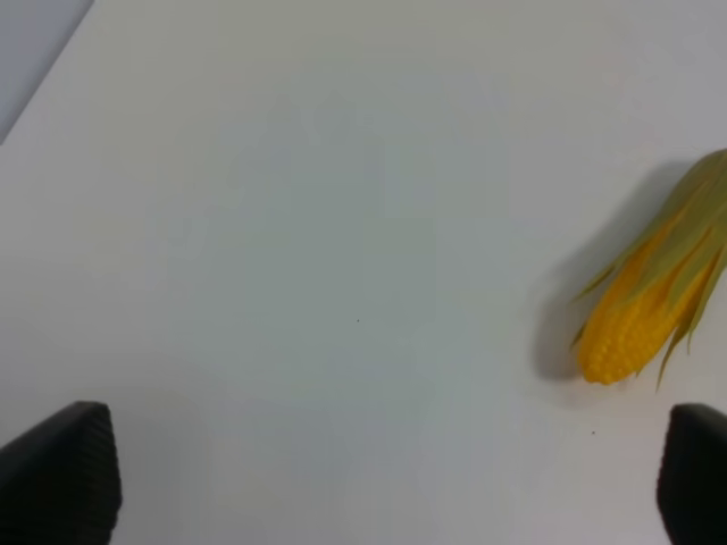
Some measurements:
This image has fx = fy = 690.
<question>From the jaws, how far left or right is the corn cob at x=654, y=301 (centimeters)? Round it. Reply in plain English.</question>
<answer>From here, 15 cm to the right.</answer>
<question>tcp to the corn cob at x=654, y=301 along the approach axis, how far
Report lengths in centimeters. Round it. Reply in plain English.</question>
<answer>Around 24 cm to go.</answer>
